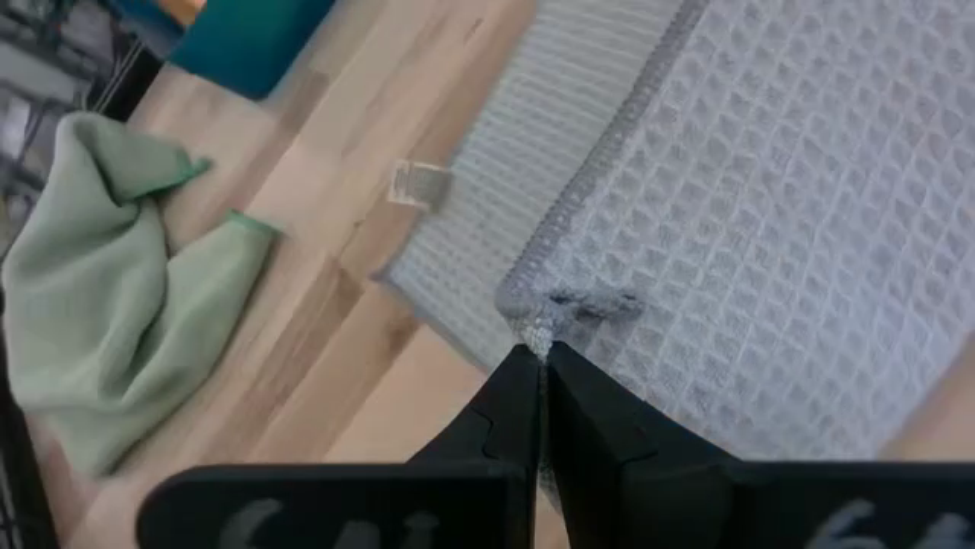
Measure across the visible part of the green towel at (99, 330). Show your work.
True span ≈ 22.1 cm
Opposite edges: (54, 431), (182, 149)
Span in pixels = √((182 - 54)² + (431 - 149)²) = 310 px
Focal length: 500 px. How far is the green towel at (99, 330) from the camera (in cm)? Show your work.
Depth = focal length × true span / span in pixels = 500 × 22.1 / 310 = 35.6 cm
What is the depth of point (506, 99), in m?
0.257
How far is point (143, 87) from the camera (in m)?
0.452
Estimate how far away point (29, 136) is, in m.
2.558
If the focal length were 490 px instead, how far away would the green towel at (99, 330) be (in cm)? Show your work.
Depth = focal length × true span / span in pixels = 490 × 22.1 / 310 = 34.9 cm
